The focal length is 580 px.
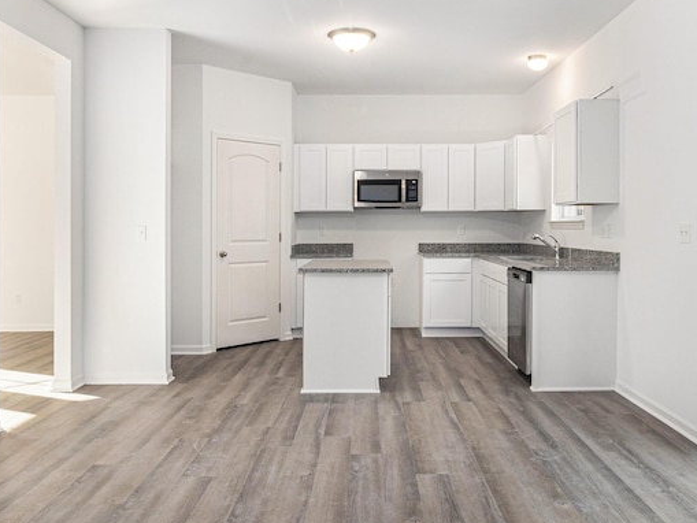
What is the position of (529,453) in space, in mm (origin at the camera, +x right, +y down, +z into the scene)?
(930, 988, 2938)

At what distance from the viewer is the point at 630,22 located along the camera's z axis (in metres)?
3.85

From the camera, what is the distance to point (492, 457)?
289 cm

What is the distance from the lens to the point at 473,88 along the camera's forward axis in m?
6.32

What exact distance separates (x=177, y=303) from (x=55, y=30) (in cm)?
251

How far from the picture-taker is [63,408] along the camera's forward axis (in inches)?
153

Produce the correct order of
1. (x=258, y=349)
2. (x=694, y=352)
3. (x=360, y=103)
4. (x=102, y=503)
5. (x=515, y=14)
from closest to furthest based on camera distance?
1. (x=102, y=503)
2. (x=694, y=352)
3. (x=515, y=14)
4. (x=258, y=349)
5. (x=360, y=103)

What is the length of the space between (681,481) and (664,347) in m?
1.07

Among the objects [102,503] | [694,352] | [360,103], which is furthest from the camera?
[360,103]

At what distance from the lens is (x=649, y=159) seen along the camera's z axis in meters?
3.62

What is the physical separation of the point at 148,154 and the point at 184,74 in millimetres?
1432

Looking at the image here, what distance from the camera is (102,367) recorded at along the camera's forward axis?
452 centimetres

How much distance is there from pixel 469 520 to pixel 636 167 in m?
2.70

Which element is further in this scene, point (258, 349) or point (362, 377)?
point (258, 349)

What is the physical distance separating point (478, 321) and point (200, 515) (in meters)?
4.20

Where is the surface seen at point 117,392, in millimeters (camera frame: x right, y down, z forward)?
(-1659, 939, 4268)

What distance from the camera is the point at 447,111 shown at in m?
6.71

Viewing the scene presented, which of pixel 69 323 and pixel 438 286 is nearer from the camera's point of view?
pixel 69 323

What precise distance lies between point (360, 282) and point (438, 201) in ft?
8.39

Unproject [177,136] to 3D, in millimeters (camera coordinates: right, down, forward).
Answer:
(-1607, -1183, 5510)

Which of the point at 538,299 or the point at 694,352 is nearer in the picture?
the point at 694,352

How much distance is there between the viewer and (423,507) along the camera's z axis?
2.39 metres

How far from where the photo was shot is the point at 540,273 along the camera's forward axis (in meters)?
4.09
